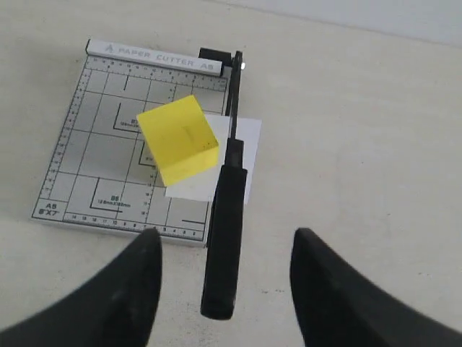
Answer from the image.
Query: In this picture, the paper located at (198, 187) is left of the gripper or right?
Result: left
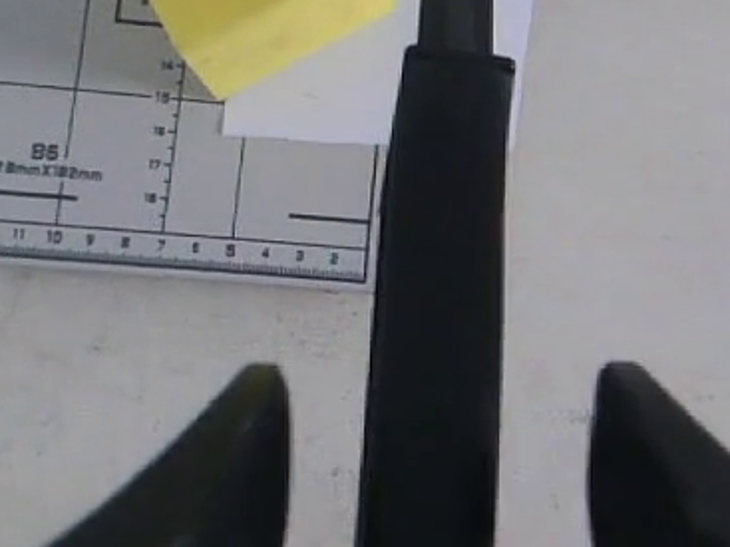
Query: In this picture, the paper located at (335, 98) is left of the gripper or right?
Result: left
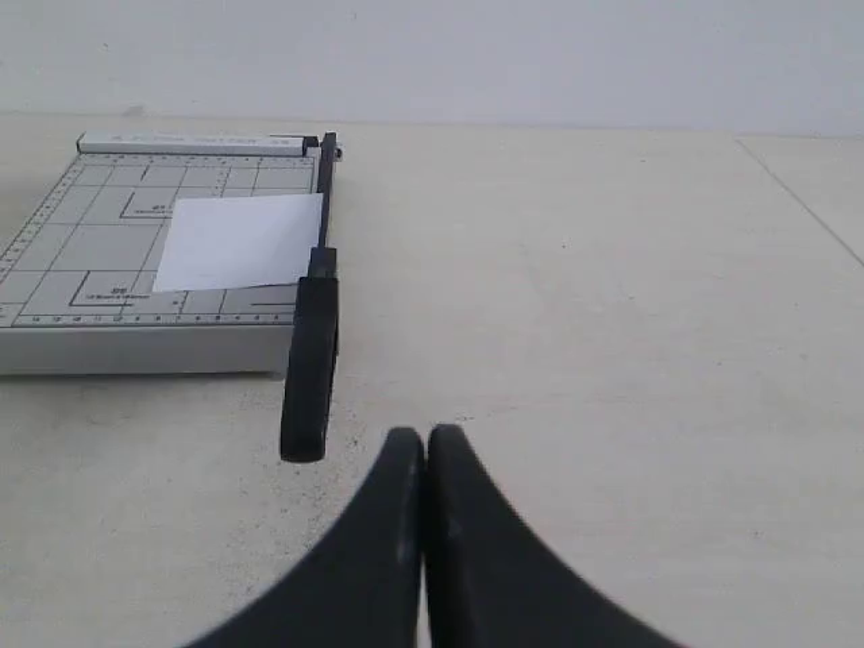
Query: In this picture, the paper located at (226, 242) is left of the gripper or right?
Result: left
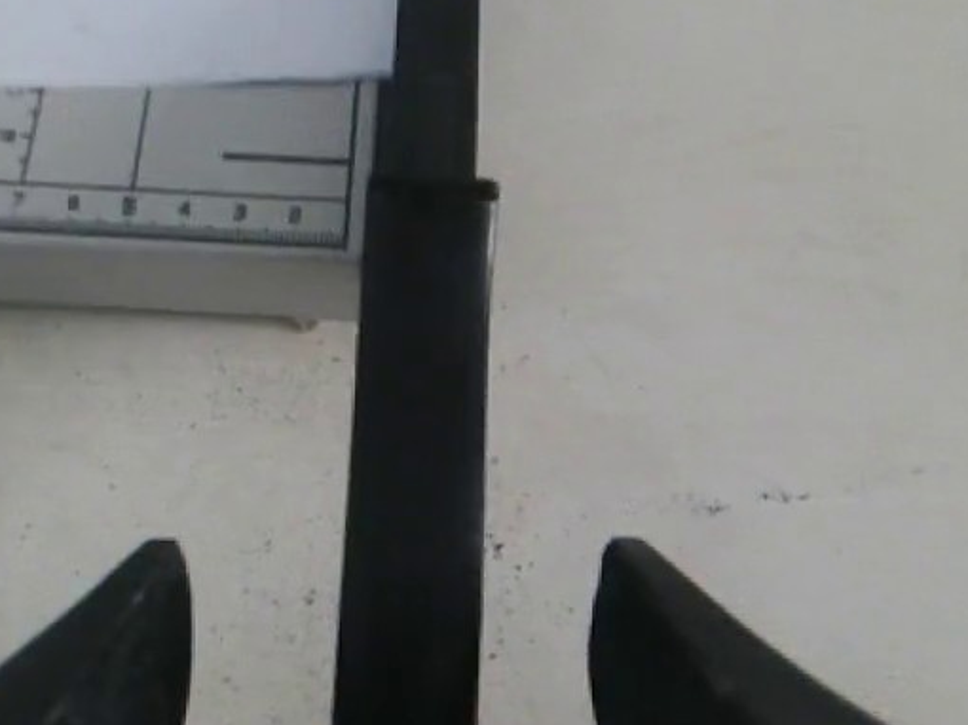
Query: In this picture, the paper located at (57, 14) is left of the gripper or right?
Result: left
